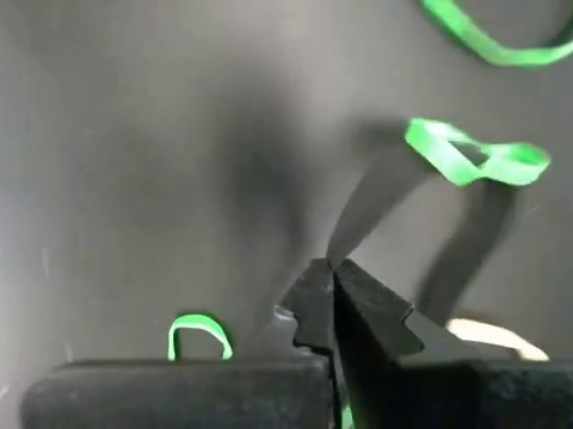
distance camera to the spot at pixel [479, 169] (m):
0.14
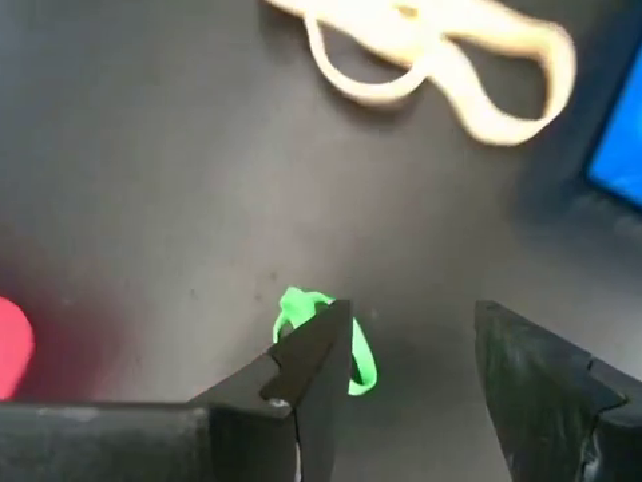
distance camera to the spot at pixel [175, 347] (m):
0.18
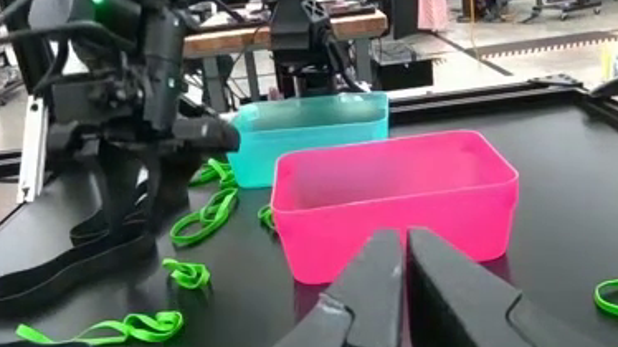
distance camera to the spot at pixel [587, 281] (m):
0.38
